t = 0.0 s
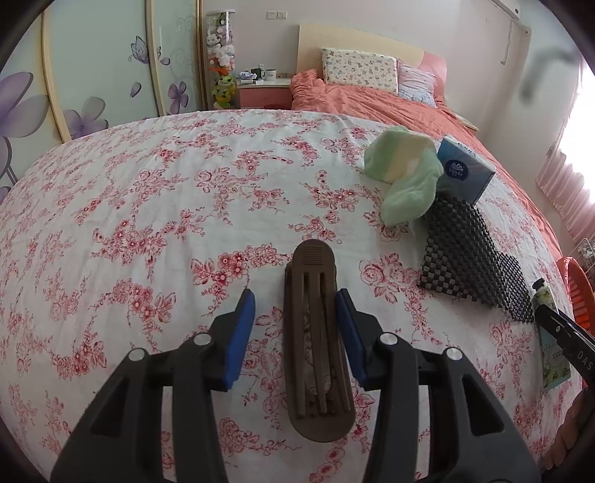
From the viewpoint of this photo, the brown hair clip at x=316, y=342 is 10.1 cm away.
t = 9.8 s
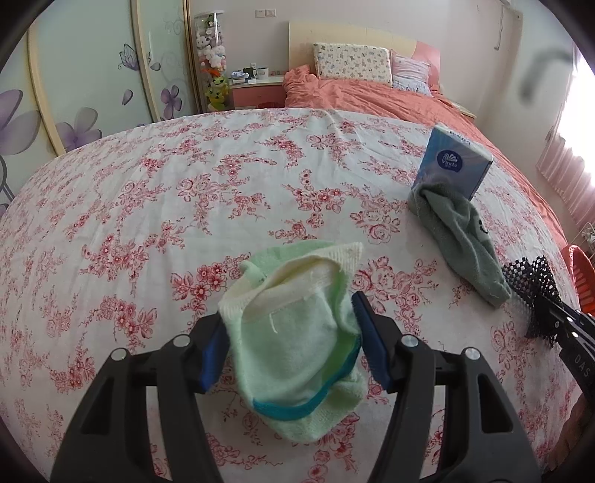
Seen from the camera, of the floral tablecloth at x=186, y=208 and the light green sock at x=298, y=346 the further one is the floral tablecloth.
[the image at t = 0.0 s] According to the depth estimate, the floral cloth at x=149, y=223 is 15.7 cm from the camera.
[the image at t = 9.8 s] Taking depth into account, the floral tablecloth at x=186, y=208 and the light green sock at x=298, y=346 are 14.1 cm apart.
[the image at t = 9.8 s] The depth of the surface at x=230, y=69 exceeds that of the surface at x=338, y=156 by 131.6 cm.
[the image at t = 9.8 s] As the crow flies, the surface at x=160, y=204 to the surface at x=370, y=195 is 18.3 cm.
